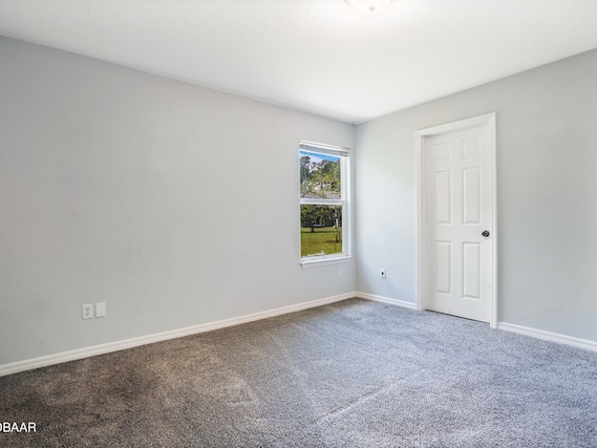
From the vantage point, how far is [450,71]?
10.1ft

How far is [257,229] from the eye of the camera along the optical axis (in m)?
3.64

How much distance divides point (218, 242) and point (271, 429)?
6.47ft

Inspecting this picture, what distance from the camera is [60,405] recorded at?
75.0 inches

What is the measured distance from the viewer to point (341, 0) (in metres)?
2.01

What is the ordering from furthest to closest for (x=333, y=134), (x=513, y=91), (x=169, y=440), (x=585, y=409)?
(x=333, y=134)
(x=513, y=91)
(x=585, y=409)
(x=169, y=440)

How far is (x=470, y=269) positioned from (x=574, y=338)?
1.03m

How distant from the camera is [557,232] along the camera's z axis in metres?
2.94

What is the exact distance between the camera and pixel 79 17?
2122 mm

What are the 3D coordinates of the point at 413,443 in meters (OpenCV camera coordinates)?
(0.56, 1.07, 1.62)

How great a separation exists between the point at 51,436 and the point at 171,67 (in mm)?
2743

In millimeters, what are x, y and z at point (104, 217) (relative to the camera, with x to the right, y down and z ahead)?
(-1616, -52, 2674)

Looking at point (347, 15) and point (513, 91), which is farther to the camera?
point (513, 91)

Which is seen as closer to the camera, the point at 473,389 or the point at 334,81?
the point at 473,389

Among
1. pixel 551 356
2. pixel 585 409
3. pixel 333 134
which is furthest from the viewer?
pixel 333 134

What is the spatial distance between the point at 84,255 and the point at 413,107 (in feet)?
12.5

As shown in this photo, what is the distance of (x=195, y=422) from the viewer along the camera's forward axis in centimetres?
177

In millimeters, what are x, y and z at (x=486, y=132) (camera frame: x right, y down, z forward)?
(1929, -940, 3453)

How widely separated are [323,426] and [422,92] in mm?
3307

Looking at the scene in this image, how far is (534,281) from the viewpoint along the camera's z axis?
3075 millimetres

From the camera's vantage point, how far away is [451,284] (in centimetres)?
382

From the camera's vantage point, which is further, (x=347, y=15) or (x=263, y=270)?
(x=263, y=270)

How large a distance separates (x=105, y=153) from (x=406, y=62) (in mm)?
2659
